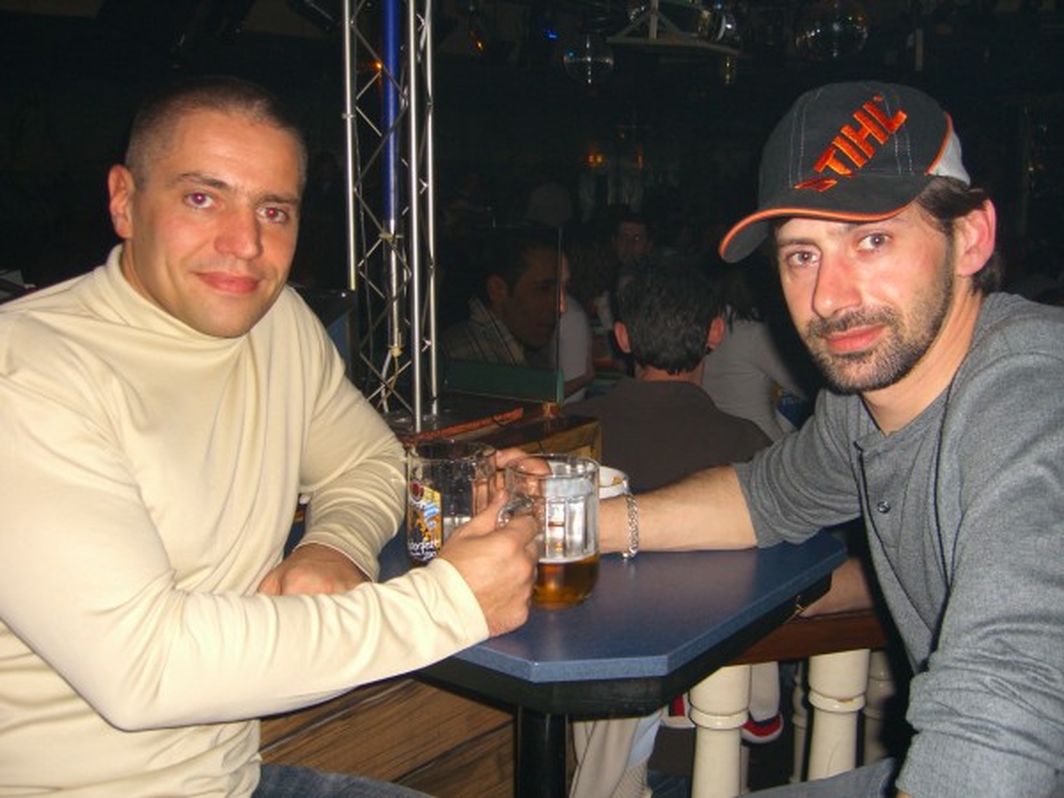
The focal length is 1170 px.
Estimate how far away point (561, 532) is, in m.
1.07
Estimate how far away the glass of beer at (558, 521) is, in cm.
111.6
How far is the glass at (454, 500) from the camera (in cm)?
120.5
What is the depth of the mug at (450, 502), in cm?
120.5
